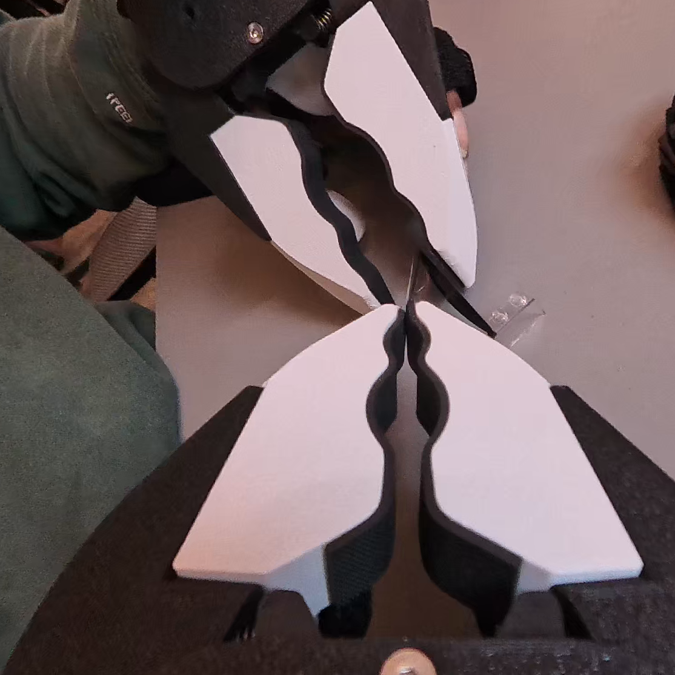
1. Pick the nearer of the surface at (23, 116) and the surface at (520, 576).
surface at (520, 576)
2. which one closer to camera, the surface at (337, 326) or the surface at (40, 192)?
surface at (337, 326)
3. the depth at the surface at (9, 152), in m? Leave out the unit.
0.370
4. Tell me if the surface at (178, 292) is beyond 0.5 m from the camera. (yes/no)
No.
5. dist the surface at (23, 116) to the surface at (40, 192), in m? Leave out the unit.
0.060
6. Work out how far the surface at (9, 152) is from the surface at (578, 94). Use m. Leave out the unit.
0.366
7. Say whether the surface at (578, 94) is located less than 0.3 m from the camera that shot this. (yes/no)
Yes.
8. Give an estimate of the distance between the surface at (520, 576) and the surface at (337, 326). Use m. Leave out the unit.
0.165
